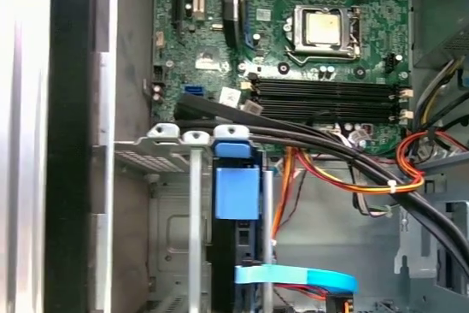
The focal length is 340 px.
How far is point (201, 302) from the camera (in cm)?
17.5
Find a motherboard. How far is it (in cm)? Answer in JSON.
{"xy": [319, 59], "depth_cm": 32.3}
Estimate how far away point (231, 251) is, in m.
0.18
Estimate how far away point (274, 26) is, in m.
0.32
